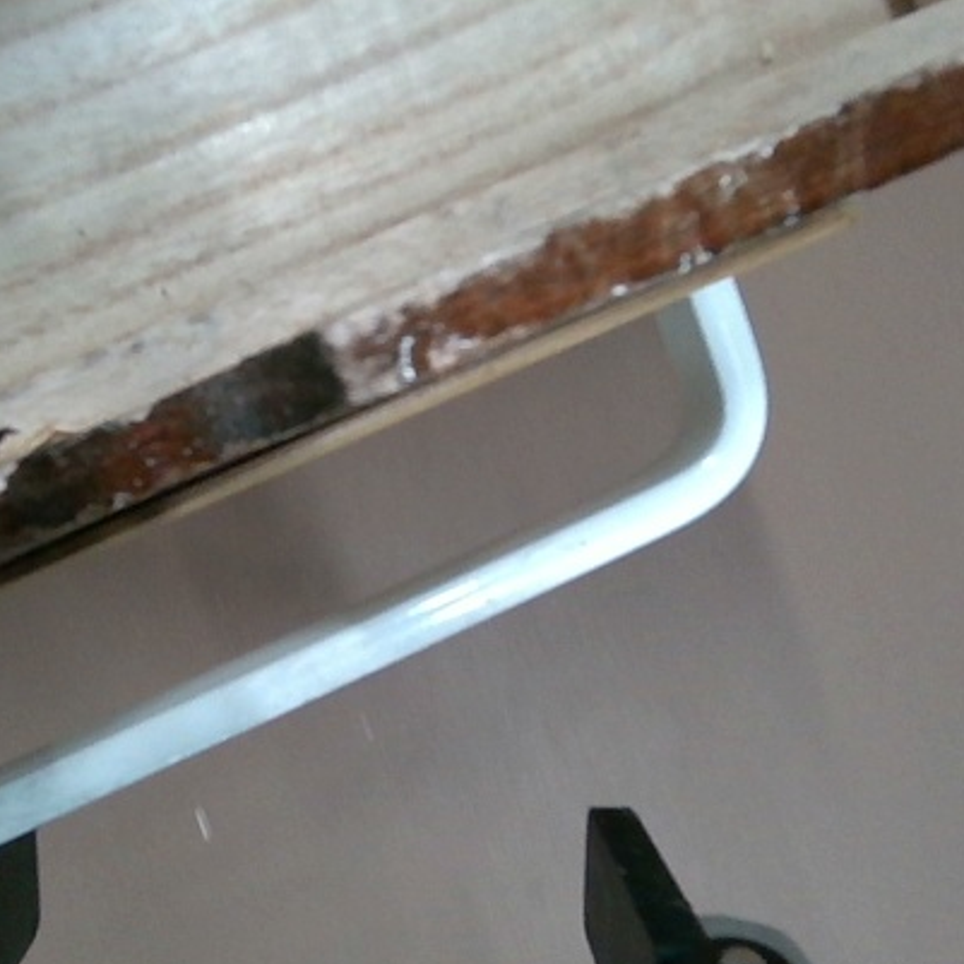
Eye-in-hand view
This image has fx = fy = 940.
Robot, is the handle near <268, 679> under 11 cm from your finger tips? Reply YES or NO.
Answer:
YES
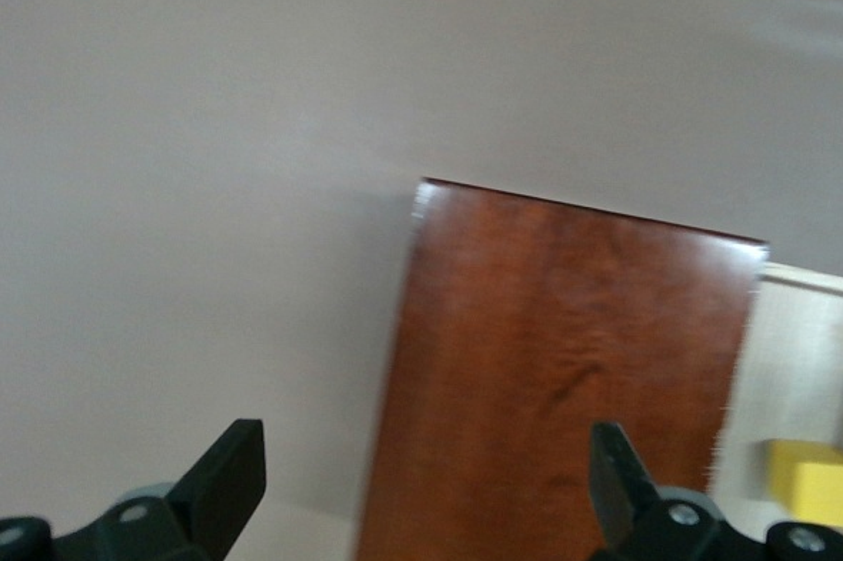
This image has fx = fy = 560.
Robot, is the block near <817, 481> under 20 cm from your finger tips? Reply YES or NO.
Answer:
NO
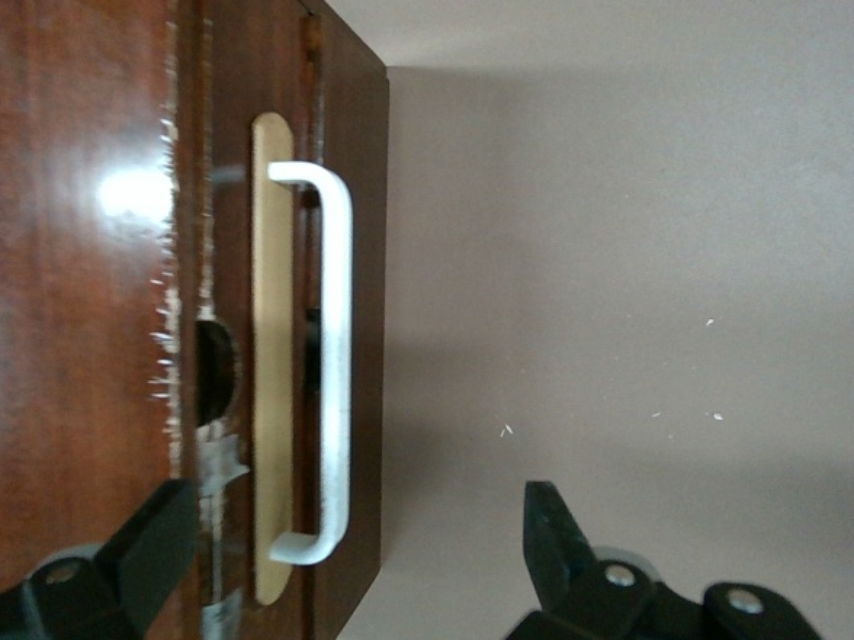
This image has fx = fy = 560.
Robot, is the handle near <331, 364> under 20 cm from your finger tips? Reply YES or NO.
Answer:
YES
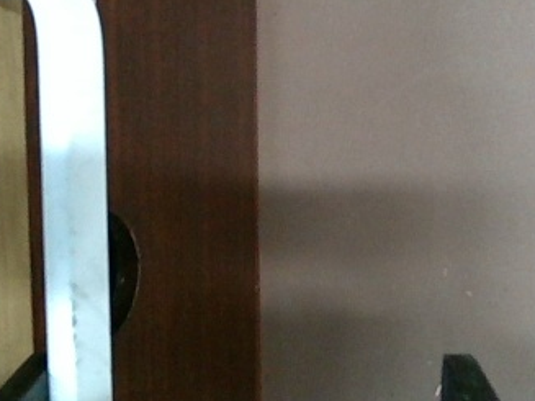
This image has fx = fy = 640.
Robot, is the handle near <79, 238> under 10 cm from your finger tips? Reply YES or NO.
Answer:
YES
